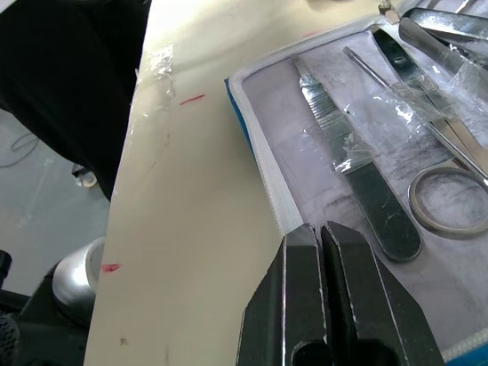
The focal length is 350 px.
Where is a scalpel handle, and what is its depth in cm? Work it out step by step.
Pixel: (360, 174)
Edge pixels: (334, 168), (368, 149)
Size in pixels = sqrt((368 - 334)**2 + (168 - 149)**2) = 39 px
Real size ~ 1.4 cm
Depth = focal length * real size / size in pixels = 350 * 1.4 / 39 = 12.6 cm
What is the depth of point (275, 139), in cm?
14.1
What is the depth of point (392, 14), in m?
0.174
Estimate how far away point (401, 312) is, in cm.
6.3
